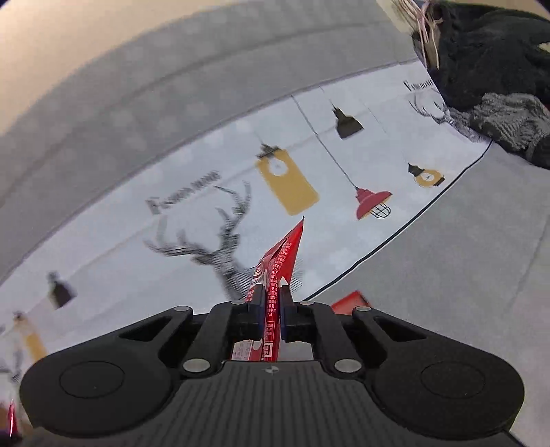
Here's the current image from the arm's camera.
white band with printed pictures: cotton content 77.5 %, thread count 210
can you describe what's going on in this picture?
a black gripper is at the bottom, with a pointed red piece sticking up around its middle. behind it there's a wide white band with little printed pictures, with plain grey areas on both sides. some dark patterned material is bunched up in the top right corner.
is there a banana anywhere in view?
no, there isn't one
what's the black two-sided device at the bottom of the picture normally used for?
gripping and picking things up
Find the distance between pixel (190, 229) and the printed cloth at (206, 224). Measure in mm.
about 27 mm
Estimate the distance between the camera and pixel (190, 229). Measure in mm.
about 381 mm
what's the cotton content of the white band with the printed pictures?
77.5 %
